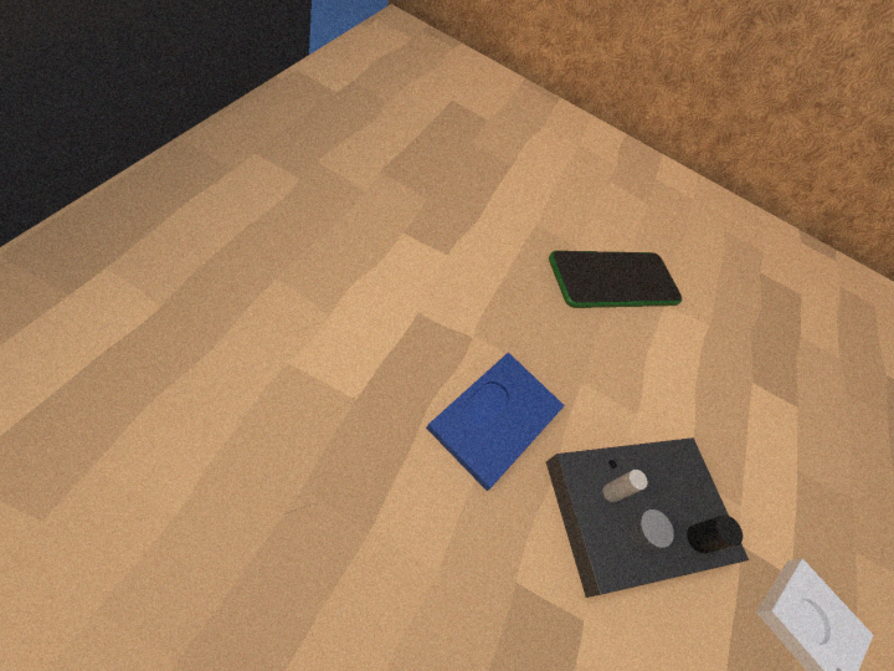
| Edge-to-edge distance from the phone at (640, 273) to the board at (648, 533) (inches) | 6 |
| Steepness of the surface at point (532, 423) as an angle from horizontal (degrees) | 0 |
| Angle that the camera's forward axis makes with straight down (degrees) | 36 |
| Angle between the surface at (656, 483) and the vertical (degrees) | 90 |
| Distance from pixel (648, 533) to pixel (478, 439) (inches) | 5 |
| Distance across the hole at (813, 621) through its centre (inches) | 1 |
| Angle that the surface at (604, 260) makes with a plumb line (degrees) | 90 |
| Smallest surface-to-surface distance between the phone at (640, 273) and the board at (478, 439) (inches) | 4 |
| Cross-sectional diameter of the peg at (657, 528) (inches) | 1 |
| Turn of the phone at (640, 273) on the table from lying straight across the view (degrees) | 13 |
